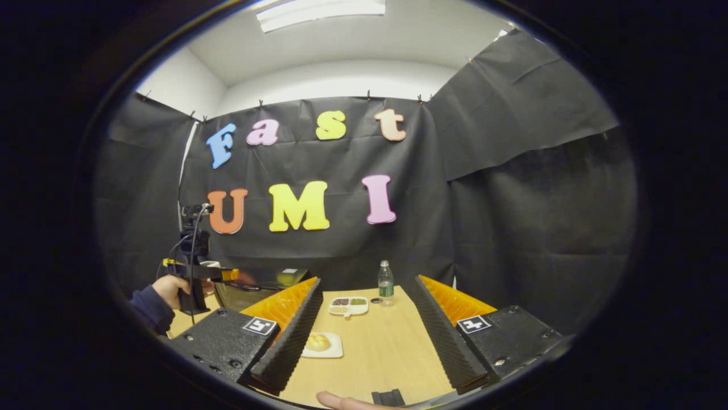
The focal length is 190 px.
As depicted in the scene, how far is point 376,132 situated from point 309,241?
2.797 feet

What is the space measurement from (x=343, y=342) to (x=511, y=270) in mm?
699

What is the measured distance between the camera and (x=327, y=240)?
95.8cm

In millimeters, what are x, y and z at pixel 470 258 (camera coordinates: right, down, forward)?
(548, 292, 812)

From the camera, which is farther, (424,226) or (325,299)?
(424,226)

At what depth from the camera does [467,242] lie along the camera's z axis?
84.6 centimetres

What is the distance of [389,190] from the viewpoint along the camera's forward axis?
1014mm

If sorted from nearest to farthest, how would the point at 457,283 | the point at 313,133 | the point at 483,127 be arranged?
the point at 483,127 → the point at 457,283 → the point at 313,133

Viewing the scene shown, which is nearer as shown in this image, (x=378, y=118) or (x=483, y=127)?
(x=483, y=127)

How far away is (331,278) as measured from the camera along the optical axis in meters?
0.926

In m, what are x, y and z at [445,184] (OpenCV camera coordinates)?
(0.484, -0.171, 1.026)

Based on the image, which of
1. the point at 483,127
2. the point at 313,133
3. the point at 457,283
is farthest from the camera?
the point at 313,133

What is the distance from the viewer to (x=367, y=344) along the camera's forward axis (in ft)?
1.268

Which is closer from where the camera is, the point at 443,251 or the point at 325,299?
the point at 325,299

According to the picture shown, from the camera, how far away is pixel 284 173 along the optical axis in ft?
3.217

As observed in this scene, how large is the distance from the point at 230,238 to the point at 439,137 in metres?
1.507

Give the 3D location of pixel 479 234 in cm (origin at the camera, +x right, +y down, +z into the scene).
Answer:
(55.5, 14.0, 75.9)

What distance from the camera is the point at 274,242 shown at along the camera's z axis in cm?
92.0

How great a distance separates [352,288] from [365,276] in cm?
10.9

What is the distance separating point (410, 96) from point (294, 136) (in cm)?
93.8

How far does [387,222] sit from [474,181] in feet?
1.723

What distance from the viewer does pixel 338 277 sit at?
93.1cm

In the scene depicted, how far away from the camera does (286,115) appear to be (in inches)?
40.03
